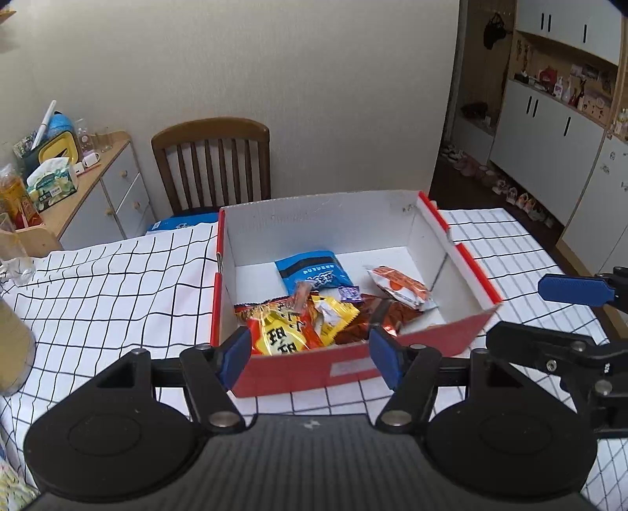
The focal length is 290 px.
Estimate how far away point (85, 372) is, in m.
0.286
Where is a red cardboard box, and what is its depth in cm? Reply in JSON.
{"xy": [397, 229], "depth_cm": 43.2}
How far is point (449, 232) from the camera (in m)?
0.330
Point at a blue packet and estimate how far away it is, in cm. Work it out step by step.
Pixel: (319, 267)
Endpoints: (281, 276), (341, 267)
Size in the image = √((341 - 281)² + (276 - 267)²) = 61 px
Real size ≈ 8.4 cm
Depth = focal length × real size / size in the image = 290 × 8.4 / 61 = 39.9 cm
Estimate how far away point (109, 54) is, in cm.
62.9
